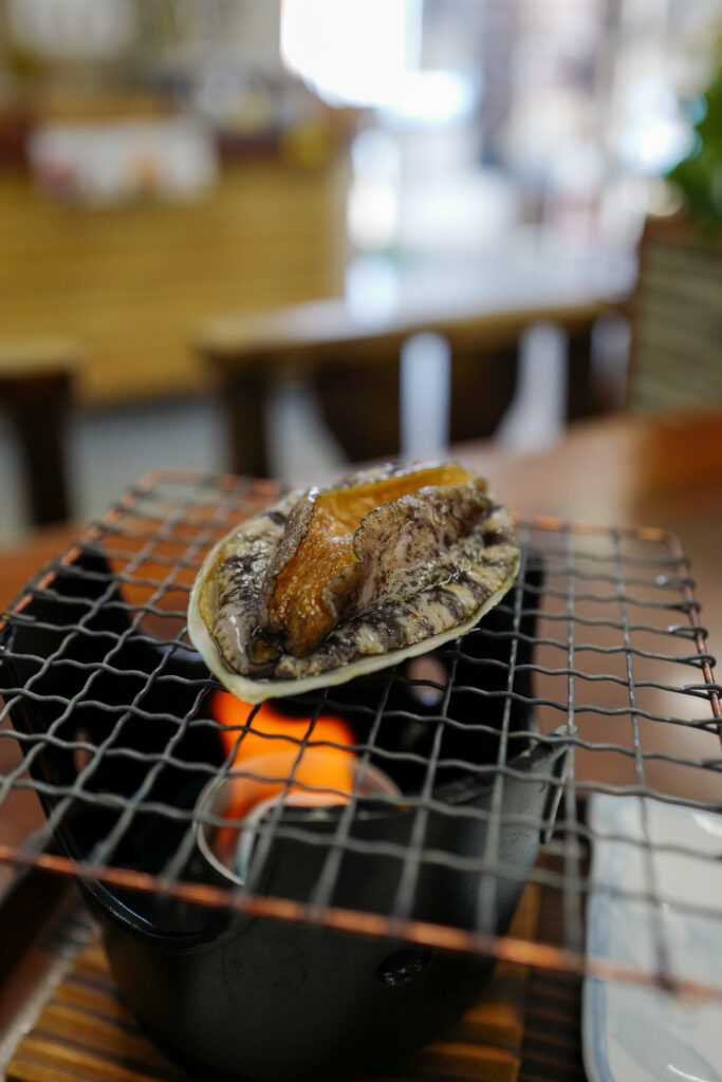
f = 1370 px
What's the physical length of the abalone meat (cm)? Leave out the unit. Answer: 9.0
